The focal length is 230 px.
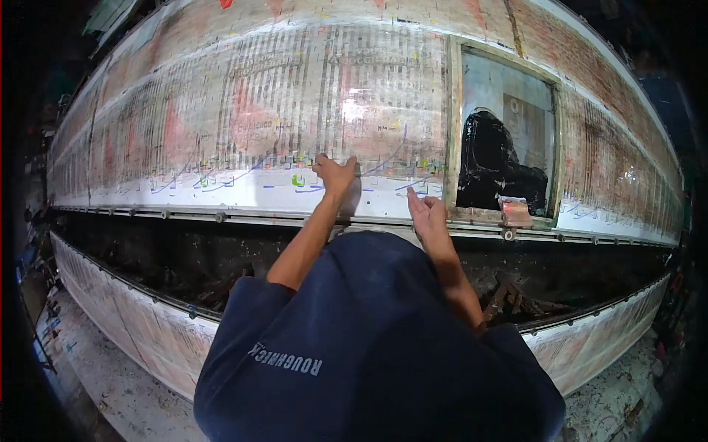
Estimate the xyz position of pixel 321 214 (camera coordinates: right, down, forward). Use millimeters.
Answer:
(-80, -25, 443)

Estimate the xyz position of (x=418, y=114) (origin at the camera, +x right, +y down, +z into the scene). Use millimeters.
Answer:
(157, -315, 563)

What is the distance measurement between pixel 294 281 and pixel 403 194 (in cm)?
37.9

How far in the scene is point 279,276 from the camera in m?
0.373

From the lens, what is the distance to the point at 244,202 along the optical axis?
0.631m

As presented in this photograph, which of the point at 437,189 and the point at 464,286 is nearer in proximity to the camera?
the point at 464,286

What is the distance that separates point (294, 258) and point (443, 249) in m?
0.294

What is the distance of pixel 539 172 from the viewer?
57.1 cm

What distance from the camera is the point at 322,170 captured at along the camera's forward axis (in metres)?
0.522

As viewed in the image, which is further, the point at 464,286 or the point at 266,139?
the point at 266,139

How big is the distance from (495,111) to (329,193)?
55.0 centimetres

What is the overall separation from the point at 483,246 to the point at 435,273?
1.256m

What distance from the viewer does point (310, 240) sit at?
16.60 inches

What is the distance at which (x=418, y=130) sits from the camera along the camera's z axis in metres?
0.571

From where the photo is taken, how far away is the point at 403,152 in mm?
590

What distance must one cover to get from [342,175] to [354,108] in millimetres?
226

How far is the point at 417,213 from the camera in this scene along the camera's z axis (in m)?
0.557

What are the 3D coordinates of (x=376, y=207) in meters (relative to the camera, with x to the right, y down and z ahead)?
(0.042, -0.054, 0.632)

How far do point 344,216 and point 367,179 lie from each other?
119 millimetres

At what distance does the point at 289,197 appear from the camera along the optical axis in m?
0.626
